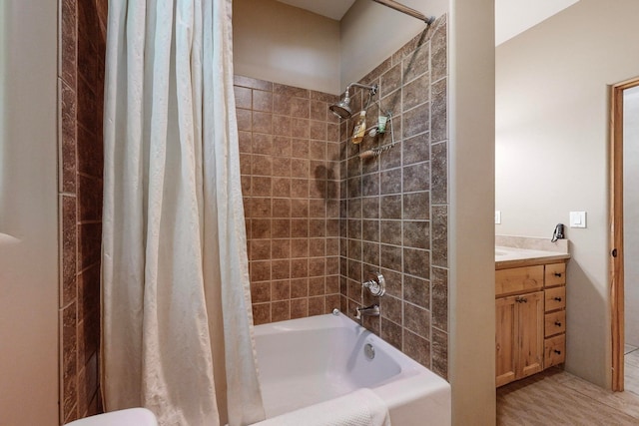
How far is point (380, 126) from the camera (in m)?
1.533
